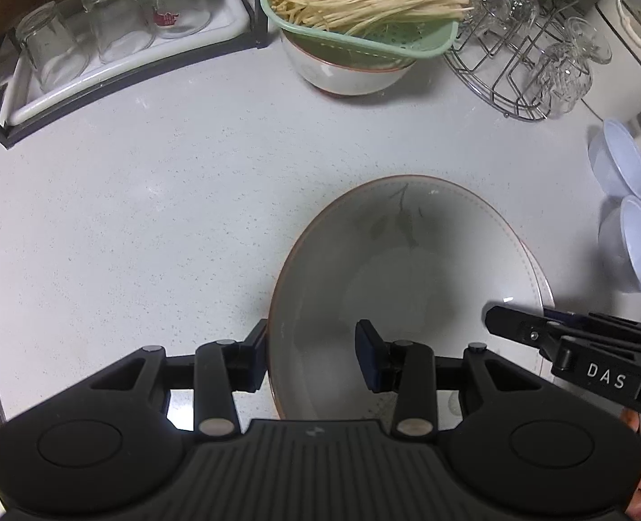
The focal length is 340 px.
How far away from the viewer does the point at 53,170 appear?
217 millimetres

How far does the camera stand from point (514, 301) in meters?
0.201

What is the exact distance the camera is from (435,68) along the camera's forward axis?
302mm

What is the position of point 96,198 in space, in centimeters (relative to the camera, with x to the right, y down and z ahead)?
(-17.5, -4.7, 21.8)

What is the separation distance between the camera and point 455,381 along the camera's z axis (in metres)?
0.095

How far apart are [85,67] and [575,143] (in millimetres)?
577

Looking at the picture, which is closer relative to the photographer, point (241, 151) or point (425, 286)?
point (425, 286)

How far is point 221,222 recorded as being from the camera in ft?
0.752

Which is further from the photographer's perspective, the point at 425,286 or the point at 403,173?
the point at 403,173

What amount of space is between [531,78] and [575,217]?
17.0 centimetres

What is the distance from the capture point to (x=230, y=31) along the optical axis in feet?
0.815

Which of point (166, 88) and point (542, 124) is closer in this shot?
point (166, 88)

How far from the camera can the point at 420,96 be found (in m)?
0.287

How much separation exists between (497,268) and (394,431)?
0.177 meters

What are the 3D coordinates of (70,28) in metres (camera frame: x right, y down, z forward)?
(-0.246, -0.226, 0.200)

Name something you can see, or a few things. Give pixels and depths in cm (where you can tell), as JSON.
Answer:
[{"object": "big leaf-painted bowl", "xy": [407, 291], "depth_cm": 21.8}, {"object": "white worktop", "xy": [137, 214], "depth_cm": 22.0}, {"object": "wire glass stand", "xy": [523, 71]}]

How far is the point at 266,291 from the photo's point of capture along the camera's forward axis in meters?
0.223

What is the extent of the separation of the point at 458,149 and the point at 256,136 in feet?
0.586
